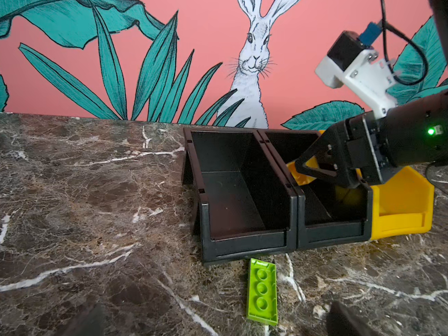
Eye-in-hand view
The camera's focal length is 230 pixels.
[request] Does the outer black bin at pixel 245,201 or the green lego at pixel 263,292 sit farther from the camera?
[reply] The outer black bin
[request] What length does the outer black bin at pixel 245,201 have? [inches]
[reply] 7.1 in
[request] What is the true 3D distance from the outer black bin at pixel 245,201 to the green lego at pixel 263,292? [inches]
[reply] 5.3 in
